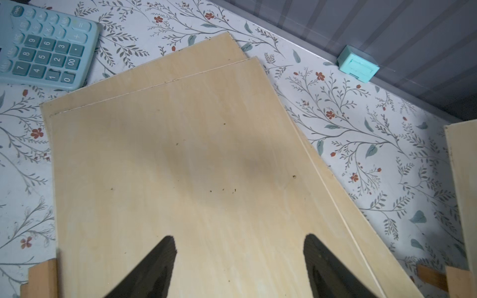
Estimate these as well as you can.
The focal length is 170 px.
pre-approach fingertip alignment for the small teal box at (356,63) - Right: 21.7 cm, up: 8.0 cm
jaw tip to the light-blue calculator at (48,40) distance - 36.7 cm
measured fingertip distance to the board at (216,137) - 14.0 cm
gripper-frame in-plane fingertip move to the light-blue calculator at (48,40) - Left: 27.3 cm, up: 10.9 cm
